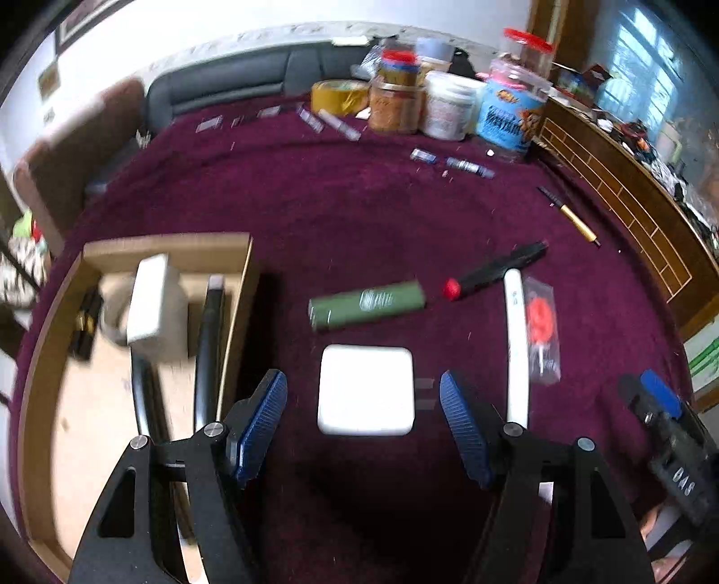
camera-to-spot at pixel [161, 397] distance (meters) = 0.140
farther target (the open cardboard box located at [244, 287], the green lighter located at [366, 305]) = green lighter
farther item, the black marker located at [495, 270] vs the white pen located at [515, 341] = black marker
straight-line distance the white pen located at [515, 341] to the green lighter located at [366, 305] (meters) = 0.111
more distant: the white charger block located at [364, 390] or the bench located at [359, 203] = bench
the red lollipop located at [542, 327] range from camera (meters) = 0.184
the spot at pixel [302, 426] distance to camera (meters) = 0.147
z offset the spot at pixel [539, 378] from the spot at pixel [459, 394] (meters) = 0.071
